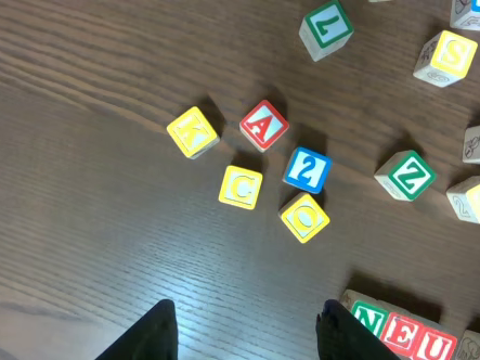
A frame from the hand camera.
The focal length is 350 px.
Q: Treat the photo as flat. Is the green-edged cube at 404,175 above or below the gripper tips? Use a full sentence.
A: The green-edged cube at 404,175 appears above the gripper tips in the photo.
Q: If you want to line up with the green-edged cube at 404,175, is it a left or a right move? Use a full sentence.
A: Aligning the TCP with the green-edged cube at 404,175 requires a shift to the right.
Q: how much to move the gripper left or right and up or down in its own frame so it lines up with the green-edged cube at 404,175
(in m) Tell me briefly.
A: You'd move 0.128 meters to the right and 0.036 meters down.
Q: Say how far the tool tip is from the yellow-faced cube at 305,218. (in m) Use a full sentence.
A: The yellow-faced cube at 305,218 lies roughly 0.192 meters from the fingertips.
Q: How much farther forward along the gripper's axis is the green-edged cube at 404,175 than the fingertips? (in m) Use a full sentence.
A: Along where the gripper points, the separation between its tips and the green-edged cube at 404,175 is 0.186 meters.
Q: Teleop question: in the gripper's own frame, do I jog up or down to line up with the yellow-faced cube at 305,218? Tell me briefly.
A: It's down.
